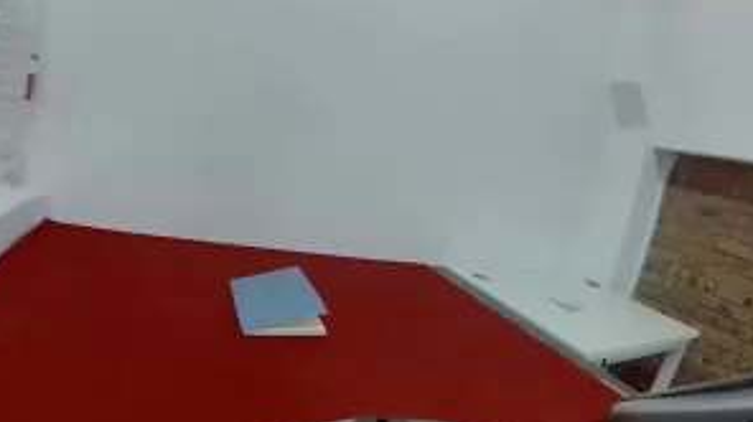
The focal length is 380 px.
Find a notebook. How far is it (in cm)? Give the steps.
Pixel: (281, 303)
Endpoints: (234, 309), (320, 300)
Size in the image = √((320 - 234)² + (309 - 300)²) = 86 px
Real size ≈ 16.1 cm
Distance = focal length × real size / size in the image = 380 × 16.1 / 86 = 71.1 cm
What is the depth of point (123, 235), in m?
0.889
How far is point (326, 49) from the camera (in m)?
1.018
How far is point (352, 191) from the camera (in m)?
1.162
